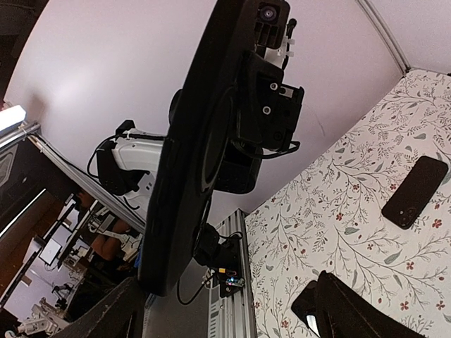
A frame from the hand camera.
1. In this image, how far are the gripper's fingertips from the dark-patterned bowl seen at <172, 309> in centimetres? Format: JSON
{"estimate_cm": null}
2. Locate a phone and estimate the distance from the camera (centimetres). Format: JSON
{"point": [416, 192], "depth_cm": 32.7}
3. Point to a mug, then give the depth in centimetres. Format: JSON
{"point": null, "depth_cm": null}
